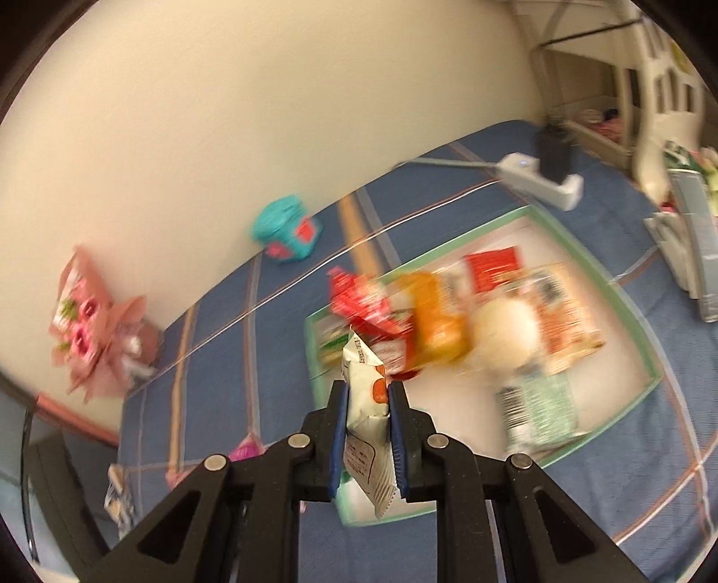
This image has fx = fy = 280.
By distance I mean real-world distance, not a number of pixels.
The Euclidean distance from point x=482, y=319 to point x=164, y=398 measures 60.6 centimetres.
The camera sees point x=318, y=271 at a depth of 40.1 centimetres.
The Euclidean distance from point x=390, y=337 to point x=467, y=173 measures 29.9 centimetres.
The 3D distance between point x=304, y=526 and point x=283, y=349 comes to 22.5 centimetres.
The camera is separated from point x=482, y=319 by 20.3 centimetres.
